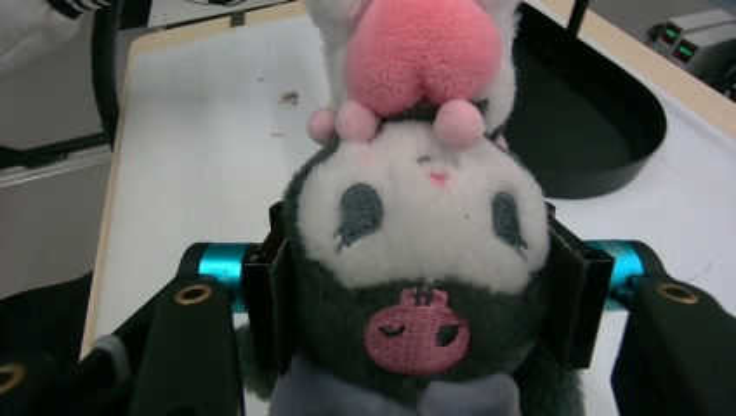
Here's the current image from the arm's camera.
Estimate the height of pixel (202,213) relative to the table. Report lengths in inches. 0.0 in
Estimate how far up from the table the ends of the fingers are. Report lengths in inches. 5.5 in
